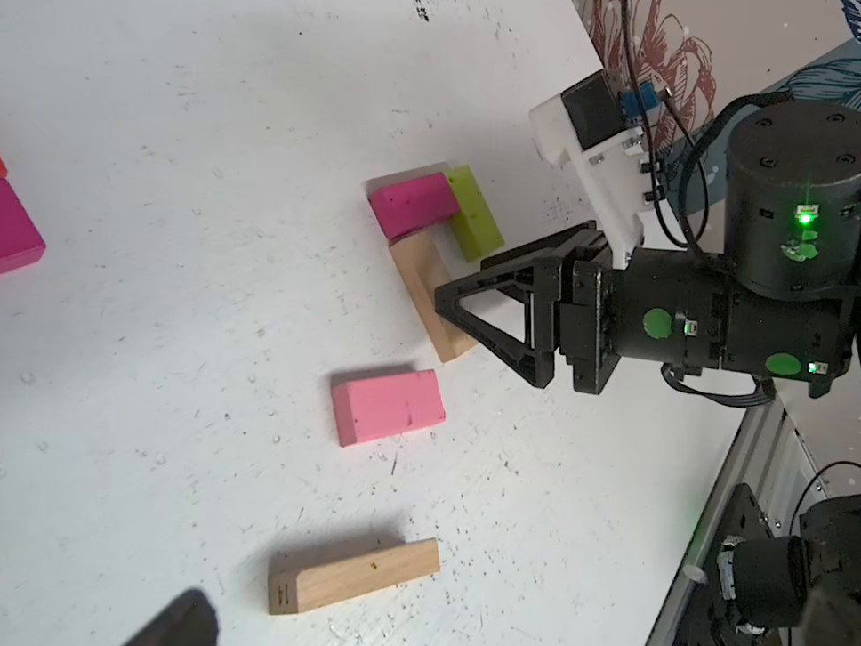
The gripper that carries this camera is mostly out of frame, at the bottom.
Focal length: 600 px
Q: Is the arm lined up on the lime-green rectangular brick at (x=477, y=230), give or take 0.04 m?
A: No
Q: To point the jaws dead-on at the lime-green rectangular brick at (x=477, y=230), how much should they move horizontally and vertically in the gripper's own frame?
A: 0.019 m left, then 0.076 m down
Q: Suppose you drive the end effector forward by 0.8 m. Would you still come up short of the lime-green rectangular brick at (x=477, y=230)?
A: No
